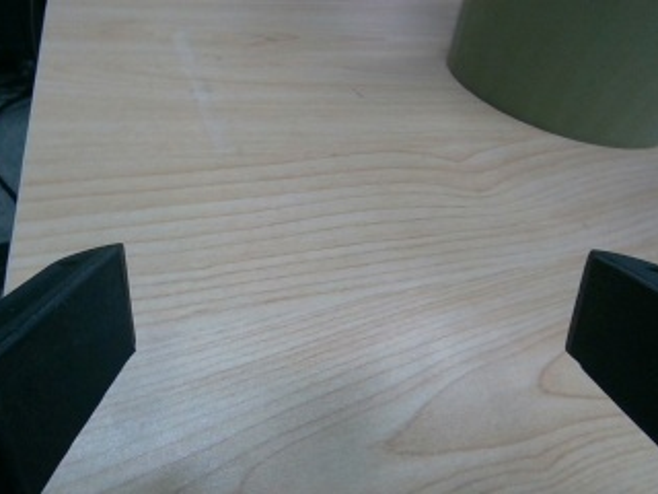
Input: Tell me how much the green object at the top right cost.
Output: I can't tell its price from the photo.
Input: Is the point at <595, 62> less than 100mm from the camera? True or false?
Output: false
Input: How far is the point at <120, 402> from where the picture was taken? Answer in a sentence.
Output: The point at <120, 402> sits 118mm from the camera.
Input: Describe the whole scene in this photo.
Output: A pale wooden surface with visible grain fills most of the view, and a dark green object with a curved base stands on it at the top right. Two black gripper fingers reach in from the left and right edges. Beyond the surface's left edge there is a dark, unclear area.
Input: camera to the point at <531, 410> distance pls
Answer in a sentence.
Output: The point at <531, 410> has a depth from the camera of 140mm.
